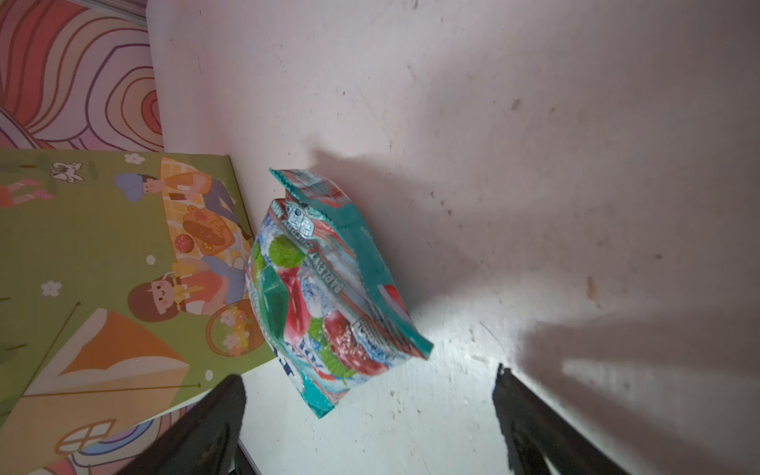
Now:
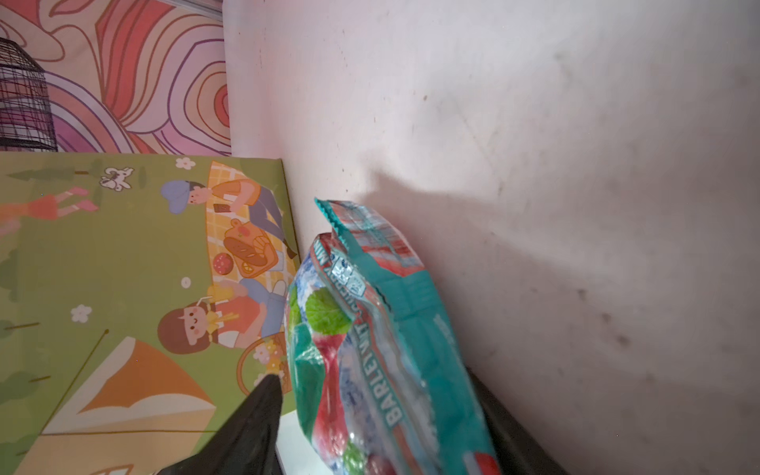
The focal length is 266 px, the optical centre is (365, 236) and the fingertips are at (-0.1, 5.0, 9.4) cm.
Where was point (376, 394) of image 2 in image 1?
[327, 281]
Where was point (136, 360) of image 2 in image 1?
[109, 328]
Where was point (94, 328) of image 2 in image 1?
[65, 301]
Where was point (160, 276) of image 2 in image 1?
[123, 255]
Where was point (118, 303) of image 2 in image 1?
[87, 279]
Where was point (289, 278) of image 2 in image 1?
[246, 254]
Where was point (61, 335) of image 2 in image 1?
[34, 308]
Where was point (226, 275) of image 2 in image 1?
[188, 253]
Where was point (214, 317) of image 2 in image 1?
[180, 289]
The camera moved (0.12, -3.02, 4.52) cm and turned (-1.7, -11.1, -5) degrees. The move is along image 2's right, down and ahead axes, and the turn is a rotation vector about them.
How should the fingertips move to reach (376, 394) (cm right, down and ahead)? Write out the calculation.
In image 1: (327, 281)
Lens distortion: small
With the camera's turn undone = (327, 281) rotated by (1.7, 11.1, 5) degrees = (375, 271)
Shift in y = 271 - 394 = -123 px
Pixels from centre = 271 - 236 = 35 px
Depth = (focal length * move down - pixels from centre * move ahead) / shift = (266 * (-3.02) - 35 * 4.52) / (-123) = (-803.32 - 158.2) / (-123) = -961.52 / (-123) = 7.8 cm
Right of the camera ≈ 0.4 cm
Down from the camera ≈ 4.3 cm
From the fingertips = (right, down, depth) - fingertips = (0.4, 4.3, 7.8) - (-0.1, 5.0, 9.4) = (0.5, -0.7, -1.6) cm
Is that point where the fingertips would close? maybe
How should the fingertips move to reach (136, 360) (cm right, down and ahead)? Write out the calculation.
In image 1: (109, 328)
Lens distortion: small
With the camera's turn undone = (109, 328) rotated by (1.7, 11.1, 5) degrees = (190, 290)
Shift in y = 290 - 360 = -70 px
Pixels from centre = 290 - 236 = 54 px
Depth = (focal length * move down - pixels from centre * move ahead) / shift = (266 * (-3.02) - 54 * 4.52) / (-70) = (-803.32 - 244.08) / (-70) = -1047.4 / (-70) = 15.0 cm
Right of the camera ≈ -12.9 cm
Down from the camera ≈ 6.6 cm
From the fingertips = (right, down, depth) - fingertips = (-12.9, 6.6, 15.0) - (-0.1, 5.0, 9.4) = (-12.8, 1.6, 5.6) cm
Is that point where the fingertips would close? no
